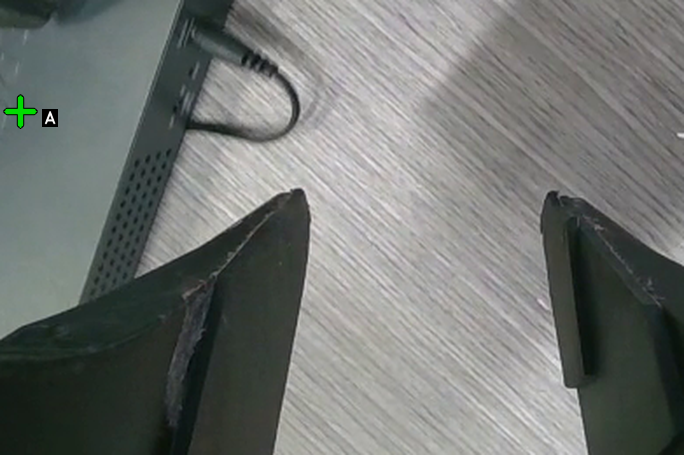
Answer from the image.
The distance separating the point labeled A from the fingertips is fourteen centimetres.
